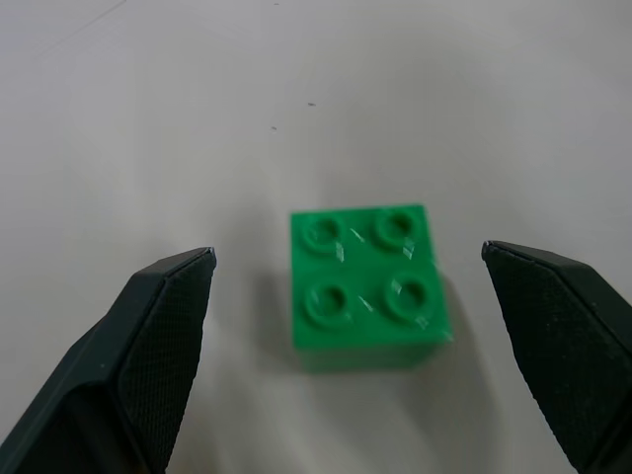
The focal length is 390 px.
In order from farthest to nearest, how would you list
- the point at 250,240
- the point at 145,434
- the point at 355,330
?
the point at 250,240 → the point at 355,330 → the point at 145,434

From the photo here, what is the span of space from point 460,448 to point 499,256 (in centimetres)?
5.0

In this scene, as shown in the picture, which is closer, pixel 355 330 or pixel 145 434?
pixel 145 434

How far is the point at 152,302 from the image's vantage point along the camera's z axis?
67mm

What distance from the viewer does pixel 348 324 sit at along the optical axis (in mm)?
84

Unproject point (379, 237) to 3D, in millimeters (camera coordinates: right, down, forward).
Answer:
(15, 0, 92)

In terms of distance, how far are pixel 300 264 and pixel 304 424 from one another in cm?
4.4

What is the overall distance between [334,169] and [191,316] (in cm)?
7.9

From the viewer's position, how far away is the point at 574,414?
0.067 meters

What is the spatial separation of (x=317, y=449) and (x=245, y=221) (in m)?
0.073

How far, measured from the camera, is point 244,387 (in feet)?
0.347

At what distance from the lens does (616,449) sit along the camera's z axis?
0.061m

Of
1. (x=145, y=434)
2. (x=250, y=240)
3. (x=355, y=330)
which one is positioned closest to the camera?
(x=145, y=434)

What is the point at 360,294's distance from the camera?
0.088 meters

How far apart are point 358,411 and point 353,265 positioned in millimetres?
42

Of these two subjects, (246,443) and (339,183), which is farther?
(339,183)

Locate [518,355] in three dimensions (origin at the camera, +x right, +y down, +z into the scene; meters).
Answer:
(0.045, 0.027, 0.085)

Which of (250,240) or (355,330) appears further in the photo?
(250,240)

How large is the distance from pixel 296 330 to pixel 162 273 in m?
0.030

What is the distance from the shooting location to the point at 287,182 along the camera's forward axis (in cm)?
14.1

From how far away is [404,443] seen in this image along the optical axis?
3.89 inches

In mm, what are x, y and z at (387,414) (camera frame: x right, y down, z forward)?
(19, 47, 102)

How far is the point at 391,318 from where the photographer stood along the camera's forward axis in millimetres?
85
